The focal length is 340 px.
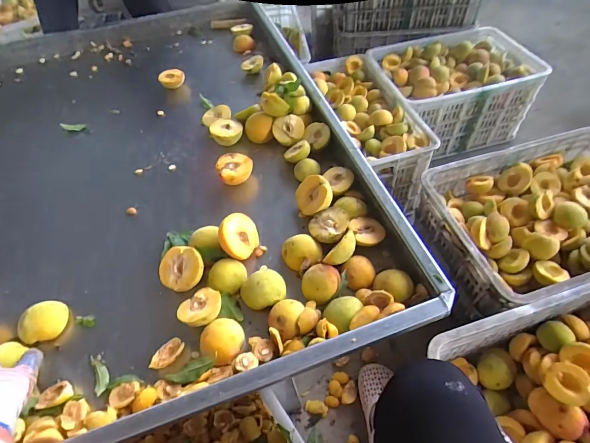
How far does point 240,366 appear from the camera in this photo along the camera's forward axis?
0.423 meters

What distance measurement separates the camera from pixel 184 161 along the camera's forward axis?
0.715m

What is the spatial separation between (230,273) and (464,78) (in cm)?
95.8

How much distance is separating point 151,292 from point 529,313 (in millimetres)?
660

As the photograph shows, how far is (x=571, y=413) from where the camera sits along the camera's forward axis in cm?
56.8

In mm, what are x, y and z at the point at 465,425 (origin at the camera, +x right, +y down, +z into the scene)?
(177, 211, 345)

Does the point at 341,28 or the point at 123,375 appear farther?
the point at 341,28

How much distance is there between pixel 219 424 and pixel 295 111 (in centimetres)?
59.7

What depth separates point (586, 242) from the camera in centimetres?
67.7

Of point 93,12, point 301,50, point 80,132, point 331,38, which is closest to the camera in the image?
point 80,132

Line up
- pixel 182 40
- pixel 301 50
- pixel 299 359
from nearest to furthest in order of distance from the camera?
1. pixel 299 359
2. pixel 182 40
3. pixel 301 50

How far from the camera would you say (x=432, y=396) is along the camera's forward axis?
361mm

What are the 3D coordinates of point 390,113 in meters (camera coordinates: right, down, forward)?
(0.271, -0.305, 0.949)

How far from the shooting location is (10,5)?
1707 mm

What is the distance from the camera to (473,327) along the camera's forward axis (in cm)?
59.0

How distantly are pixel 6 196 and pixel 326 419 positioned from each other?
0.819 metres

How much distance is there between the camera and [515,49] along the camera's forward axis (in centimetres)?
108.0

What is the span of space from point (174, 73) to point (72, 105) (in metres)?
0.261

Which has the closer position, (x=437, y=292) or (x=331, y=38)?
(x=437, y=292)

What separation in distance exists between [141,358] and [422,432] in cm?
36.9

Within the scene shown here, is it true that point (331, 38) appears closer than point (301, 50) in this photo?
No

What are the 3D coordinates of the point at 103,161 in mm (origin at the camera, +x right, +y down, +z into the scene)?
(-409, -128, 750)

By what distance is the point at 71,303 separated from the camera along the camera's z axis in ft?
1.774
